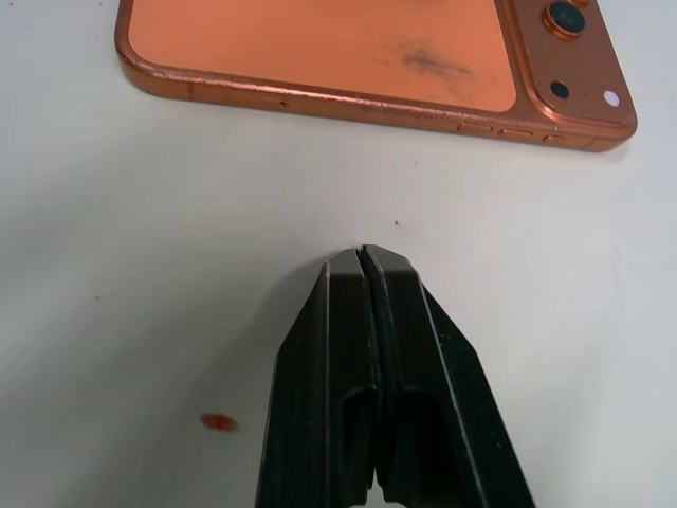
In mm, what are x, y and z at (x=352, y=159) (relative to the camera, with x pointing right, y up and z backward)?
(5, 25, -112)

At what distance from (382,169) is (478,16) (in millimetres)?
64

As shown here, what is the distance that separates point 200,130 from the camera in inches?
4.15

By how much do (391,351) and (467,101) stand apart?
3.39 inches

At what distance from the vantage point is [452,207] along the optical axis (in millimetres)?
115

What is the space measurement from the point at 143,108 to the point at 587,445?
141 millimetres

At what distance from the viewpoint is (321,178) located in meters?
0.108

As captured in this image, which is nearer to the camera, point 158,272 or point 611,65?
point 158,272

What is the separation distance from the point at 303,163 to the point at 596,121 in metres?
0.089

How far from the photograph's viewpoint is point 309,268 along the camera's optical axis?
10.1 cm

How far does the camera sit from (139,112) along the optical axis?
0.106 m

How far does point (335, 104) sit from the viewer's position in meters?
0.110

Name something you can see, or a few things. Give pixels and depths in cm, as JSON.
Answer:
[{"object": "phone", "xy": [349, 42], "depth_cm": 11.6}]

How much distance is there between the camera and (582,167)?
0.428ft

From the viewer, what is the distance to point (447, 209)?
114 mm

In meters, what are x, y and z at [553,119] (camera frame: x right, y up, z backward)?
(0.065, 0.040, -0.122)
